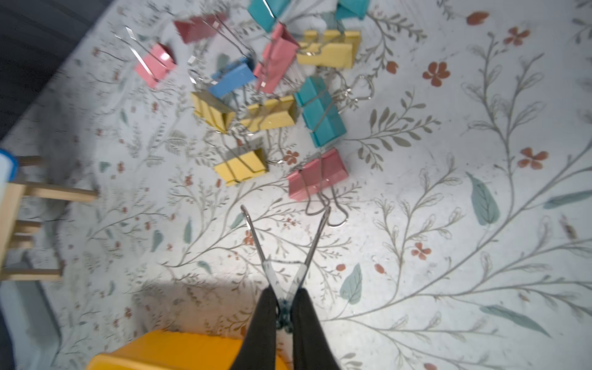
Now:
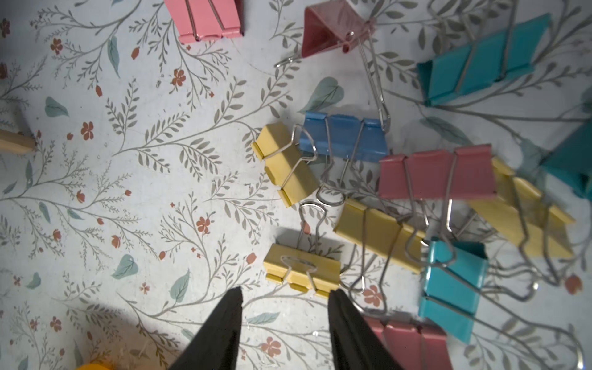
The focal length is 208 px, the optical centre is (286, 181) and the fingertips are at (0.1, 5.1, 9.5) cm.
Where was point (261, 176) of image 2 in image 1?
[207, 129]
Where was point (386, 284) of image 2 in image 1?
[294, 144]
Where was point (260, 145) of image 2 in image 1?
[198, 110]
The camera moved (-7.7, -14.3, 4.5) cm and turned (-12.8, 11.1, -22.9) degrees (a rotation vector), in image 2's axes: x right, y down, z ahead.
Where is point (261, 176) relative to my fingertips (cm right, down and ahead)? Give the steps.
Match in image 1: (207, 129)
Lens distortion: small
With the camera's turn undone = (207, 129) rotated by (12.8, -11.1, 22.9) degrees = (189, 26)
Parallax in y = 26 - 176 = -150 px
Pixels from centre = 26 - 181 = -155 px
Depth = (focal length * move down - pixels from centre * move ahead) / parallax = (208 * (-14.3) - (-155) * 4.5) / (-150) = (-2974.4 - (-697.5)) / (-150) = -2276.9 / (-150) = 15.2 cm
Right of the camera = (x - centre x) * depth / focal length = (261 - 286) * 15.2 / 208 = -1.8 cm
Down from the camera = (y - centre y) * depth / focal length = (176 - 181) * 15.2 / 208 = -0.4 cm
From the fingertips = (right, down, depth) - fingertips = (-1.8, -0.4, 15.2) - (0.1, 5.1, 9.5) = (-1.9, -5.5, 5.7) cm
Between the fingers? no
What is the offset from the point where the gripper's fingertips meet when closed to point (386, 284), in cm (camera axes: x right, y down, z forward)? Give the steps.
Match in image 1: (294, 144)
Lens distortion: small
With the camera's turn undone = (294, 144) rotated by (12.8, -11.1, 22.9) degrees = (278, 92)
Parallax in y = 92 - 284 = -192 px
Pixels from centre = 92 - 181 = -89 px
Depth = (focal length * move down - pixels from centre * move ahead) / parallax = (208 * (-14.3) - (-89) * 4.5) / (-192) = (-2974.4 - (-400.5)) / (-192) = -2573.9 / (-192) = 13.4 cm
Right of the camera ~ 6.5 cm
Down from the camera ~ 6.2 cm
From the fingertips = (right, down, depth) - fingertips = (6.5, 6.2, 13.4) - (0.1, 5.1, 9.5) = (6.4, 1.1, 3.9) cm
Between the fingers? no
